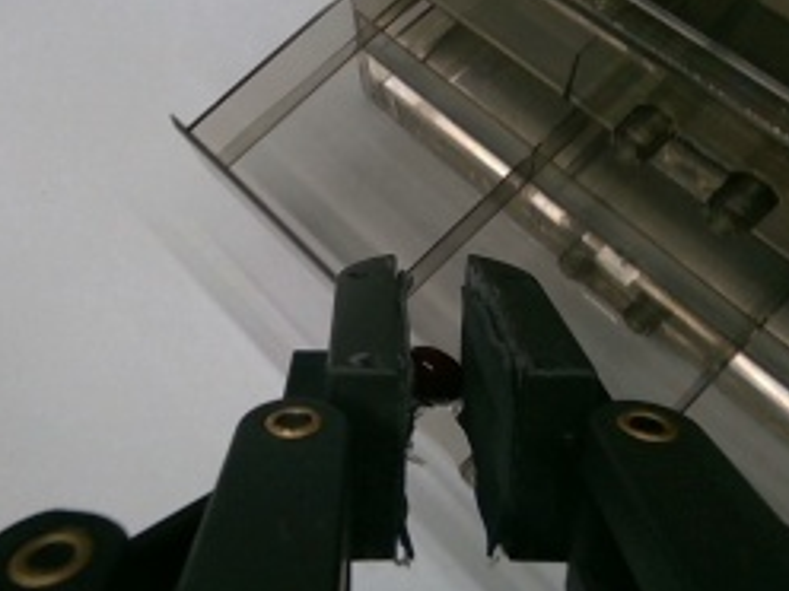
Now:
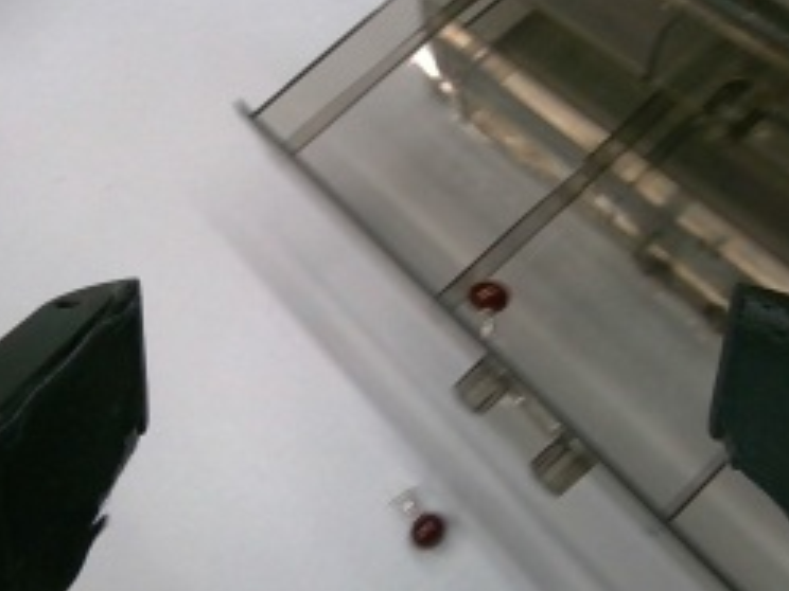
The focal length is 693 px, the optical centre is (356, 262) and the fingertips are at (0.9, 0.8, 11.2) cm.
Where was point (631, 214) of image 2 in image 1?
[555, 222]
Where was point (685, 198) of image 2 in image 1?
[601, 210]
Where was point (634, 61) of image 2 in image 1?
[552, 81]
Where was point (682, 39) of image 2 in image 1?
[595, 62]
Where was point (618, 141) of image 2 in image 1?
[539, 155]
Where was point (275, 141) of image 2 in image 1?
[209, 154]
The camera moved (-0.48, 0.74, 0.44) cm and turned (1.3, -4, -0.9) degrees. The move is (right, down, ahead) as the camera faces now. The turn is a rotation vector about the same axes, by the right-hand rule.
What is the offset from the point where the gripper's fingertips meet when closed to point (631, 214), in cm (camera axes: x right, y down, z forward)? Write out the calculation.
Same point in image 1: (555, 222)
Lens distortion: small
Corrected for the turn = (555, 222) rotated by (-1.3, 4, 0.9) degrees = (609, 241)
Shift in y = 241 - 214 = 27 px
Pixels from centre = 241 - 262 = -21 px
Depth = (focal length × move down - pixels from centre × move ahead) / shift = (693 × 0.74 - (-21) × 0.44) / 27 = (512.82 - (-9.24)) / 27 = 522.06 / 27 = 19.3 cm
Right of the camera = (x - centre x) × depth / focal length = (631 - 356) × 19.3 / 693 = 7.7 cm
Down from the camera = (y - centre y) × depth / focal length = (214 - 262) × 19.3 / 693 = -1.3 cm
Offset = (right, down, depth) - fingertips = (7.7, -1.3, 19.3) - (0.9, 0.8, 11.2) = (6.8, -2.1, 8.1) cm
Would the fingertips close on that exact spot? no
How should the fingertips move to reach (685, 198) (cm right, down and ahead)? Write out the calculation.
Same point in image 1: (601, 210)
Lens distortion: small
Corrected for the turn = (601, 210) rotated by (-1.3, 4, 0.9) degrees = (657, 229)
Shift in y = 229 - 198 = 31 px
Pixels from centre = 229 - 262 = -33 px
Depth = (focal length × move down - pixels from centre × move ahead) / shift = (693 × 0.74 - (-33) × 0.44) / 31 = (512.82 - (-14.52)) / 31 = 527.34 / 31 = 17.0 cm
Right of the camera = (x - centre x) × depth / focal length = (685 - 356) × 17.0 / 693 = 8.1 cm
Down from the camera = (y - centre y) × depth / focal length = (198 - 262) × 17.0 / 693 = -1.6 cm
Offset = (right, down, depth) - fingertips = (8.1, -1.6, 17.0) - (0.9, 0.8, 11.2) = (7.2, -2.4, 5.8) cm
Would the fingertips close on that exact spot? no
